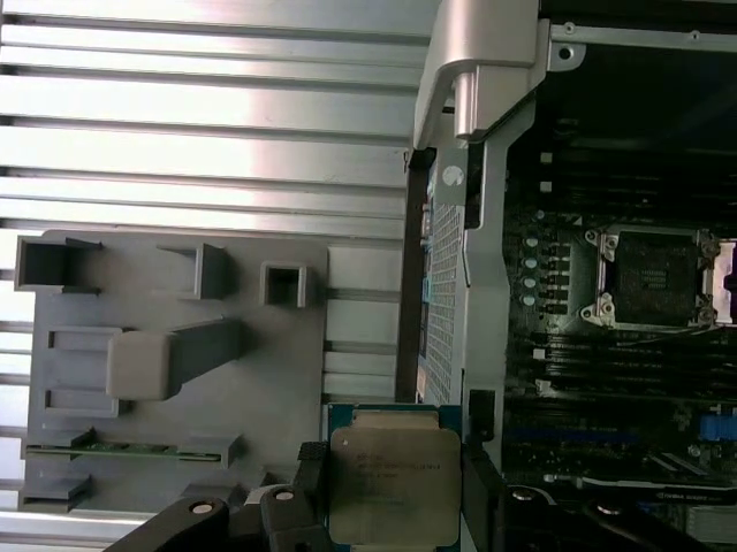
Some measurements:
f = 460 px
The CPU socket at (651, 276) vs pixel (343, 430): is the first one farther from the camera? yes
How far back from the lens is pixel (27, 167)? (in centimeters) 35.2 cm
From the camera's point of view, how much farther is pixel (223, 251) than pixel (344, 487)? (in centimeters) 19.0 cm
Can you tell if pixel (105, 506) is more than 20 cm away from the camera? yes
